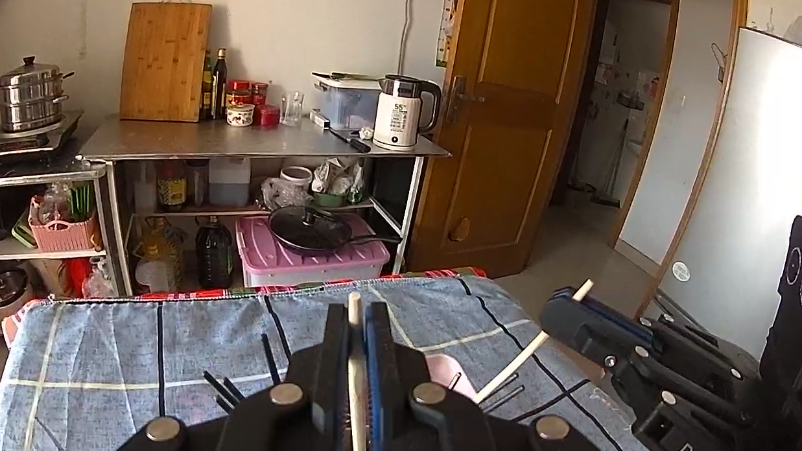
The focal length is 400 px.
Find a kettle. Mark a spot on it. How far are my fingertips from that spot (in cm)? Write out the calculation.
Where the fingertips would meet: pixel (353, 316), depth ≈ 13.1 cm
Kettle: pixel (397, 124), depth ≈ 127.7 cm
Ahead = object depth - fingertip depth = 127.7 - 13.1 = 114.6 cm
Right of the fingertips ≈ 14.2 cm
Down from the fingertips ≈ -32.0 cm
Total distance = sqrt(ahead^2 + right^2 + down^2) = sqrt(114.6^2 + 14.2^2 + (-32.0)^2) = 119.8 cm
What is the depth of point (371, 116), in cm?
145.0
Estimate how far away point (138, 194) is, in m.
1.317
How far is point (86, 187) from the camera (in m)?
1.012
